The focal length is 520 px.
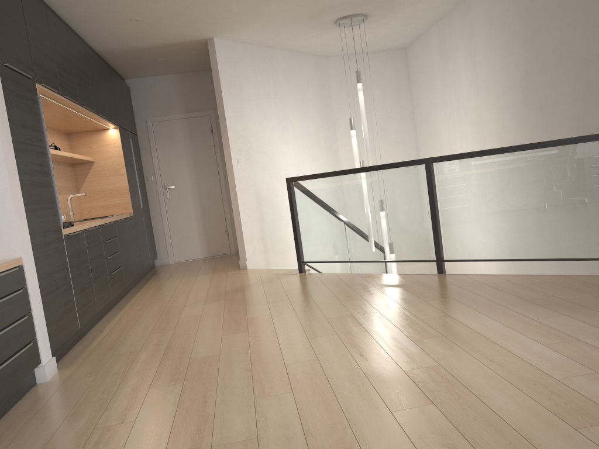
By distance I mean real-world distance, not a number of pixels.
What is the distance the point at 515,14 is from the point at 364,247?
8.55 feet

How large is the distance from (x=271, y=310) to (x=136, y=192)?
3.43 meters

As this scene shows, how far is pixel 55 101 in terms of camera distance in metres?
4.24

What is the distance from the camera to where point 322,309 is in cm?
383

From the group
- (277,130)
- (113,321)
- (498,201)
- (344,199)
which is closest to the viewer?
(498,201)

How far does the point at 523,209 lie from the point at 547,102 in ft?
4.05

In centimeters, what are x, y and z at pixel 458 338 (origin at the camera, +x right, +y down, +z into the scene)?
(86, 62, 282)

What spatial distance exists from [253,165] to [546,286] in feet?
12.2

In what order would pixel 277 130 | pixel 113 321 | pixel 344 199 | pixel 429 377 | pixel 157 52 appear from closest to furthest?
pixel 429 377, pixel 113 321, pixel 344 199, pixel 157 52, pixel 277 130

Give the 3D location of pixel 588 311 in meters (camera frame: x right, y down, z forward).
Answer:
(1.65, 0.50, 2.96)

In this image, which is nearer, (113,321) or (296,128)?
(113,321)

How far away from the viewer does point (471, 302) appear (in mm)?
3470

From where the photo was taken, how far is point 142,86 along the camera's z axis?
7.39 metres

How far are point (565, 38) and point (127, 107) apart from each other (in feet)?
17.2

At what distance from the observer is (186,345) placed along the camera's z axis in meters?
3.40

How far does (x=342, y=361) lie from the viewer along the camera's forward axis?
2716 millimetres

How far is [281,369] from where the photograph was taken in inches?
107

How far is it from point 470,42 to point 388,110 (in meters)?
2.14

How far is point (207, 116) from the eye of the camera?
24.7 ft

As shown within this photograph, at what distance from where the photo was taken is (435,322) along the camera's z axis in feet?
10.3

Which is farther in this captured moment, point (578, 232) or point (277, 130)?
point (277, 130)

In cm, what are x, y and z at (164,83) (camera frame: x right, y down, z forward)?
(-193, -201, 742)

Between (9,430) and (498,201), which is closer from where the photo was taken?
(9,430)
